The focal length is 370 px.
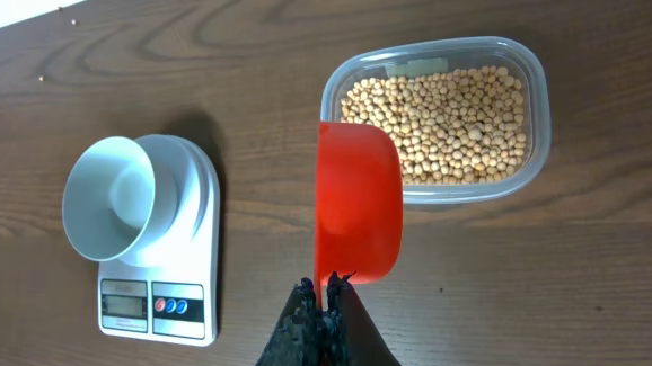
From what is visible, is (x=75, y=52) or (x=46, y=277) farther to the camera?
(x=75, y=52)

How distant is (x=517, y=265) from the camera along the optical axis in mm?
298

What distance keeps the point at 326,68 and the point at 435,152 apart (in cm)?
16.3

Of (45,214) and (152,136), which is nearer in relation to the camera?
(152,136)

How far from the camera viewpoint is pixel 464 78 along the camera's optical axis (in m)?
0.289

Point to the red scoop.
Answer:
(358, 202)

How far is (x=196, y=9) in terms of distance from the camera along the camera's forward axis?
17.88 inches

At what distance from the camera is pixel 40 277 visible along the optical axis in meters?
0.465

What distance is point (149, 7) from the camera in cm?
48.2

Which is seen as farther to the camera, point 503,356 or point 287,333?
point 503,356

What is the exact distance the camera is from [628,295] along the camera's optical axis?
10.75 inches

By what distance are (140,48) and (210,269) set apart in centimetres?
31.6

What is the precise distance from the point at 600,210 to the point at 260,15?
1.263 feet

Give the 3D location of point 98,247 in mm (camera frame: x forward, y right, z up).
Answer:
(352, -225, -64)

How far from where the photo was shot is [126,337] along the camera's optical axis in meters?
0.405

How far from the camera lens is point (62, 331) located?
17.19 inches

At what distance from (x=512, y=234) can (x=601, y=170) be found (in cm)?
8.3

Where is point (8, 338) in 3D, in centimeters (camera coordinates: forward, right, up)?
(46.4, -42.0, -20.6)
